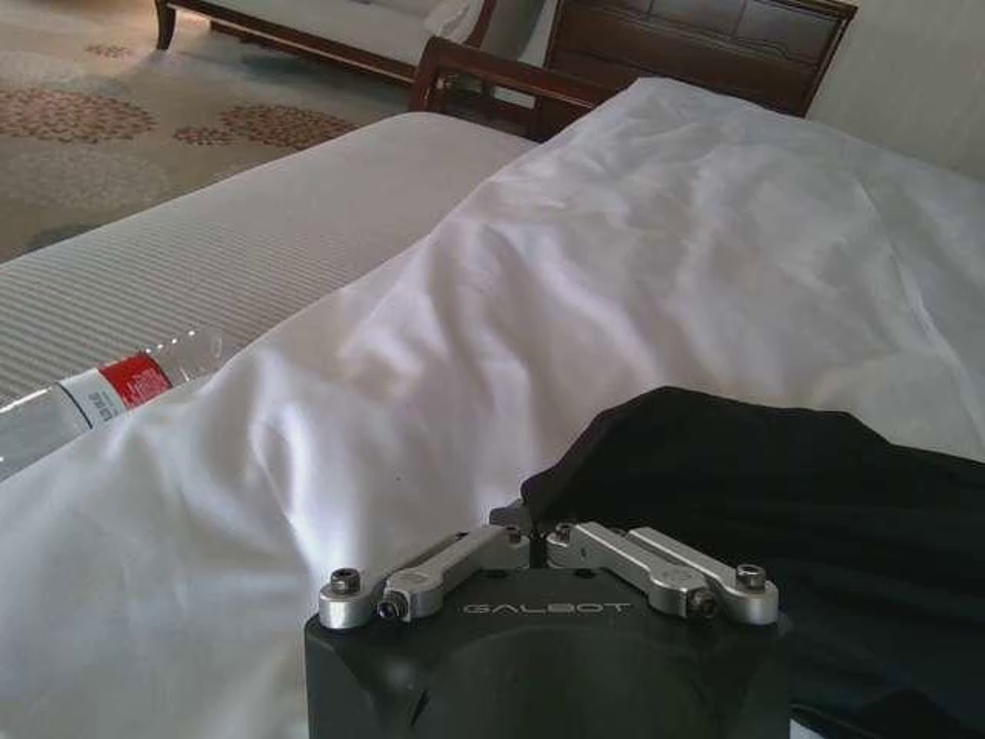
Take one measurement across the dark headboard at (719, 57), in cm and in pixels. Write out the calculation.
Actual size ≈ 112.6 cm
Endpoints: (548, 57), (831, 57)
Apparent size = 831 - 548 = 283 px
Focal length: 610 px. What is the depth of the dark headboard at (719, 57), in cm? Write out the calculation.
Depth = focal length × actual size / apparent size = 610 × 112.6 / 283 = 242.7 cm
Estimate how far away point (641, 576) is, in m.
0.134
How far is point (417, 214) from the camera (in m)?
0.907
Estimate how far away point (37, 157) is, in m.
1.755
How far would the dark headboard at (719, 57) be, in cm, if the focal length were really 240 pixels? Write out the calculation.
Depth = focal length × actual size / apparent size = 240 × 112.6 / 283 = 95.5 cm
